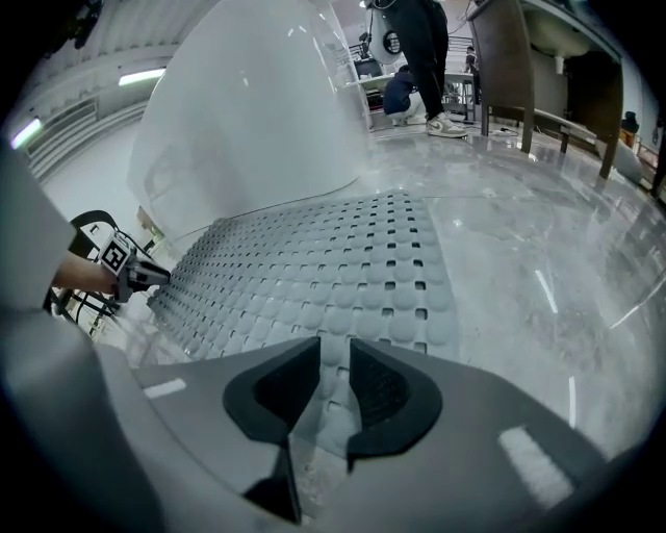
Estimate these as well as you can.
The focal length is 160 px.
camera to the mat at (312, 271) distance pls
Approximately 16 centimetres

What depth would a depth sensor at the camera report for point (207, 172)?
Approximately 38 centimetres

What margin of depth does point (284, 253) have over point (470, 270)?
Approximately 7 centimetres

Which sits further from the lens, point (442, 304) or point (454, 212)?
Point (454, 212)

Give me the depth of point (300, 331).
Approximately 13 centimetres

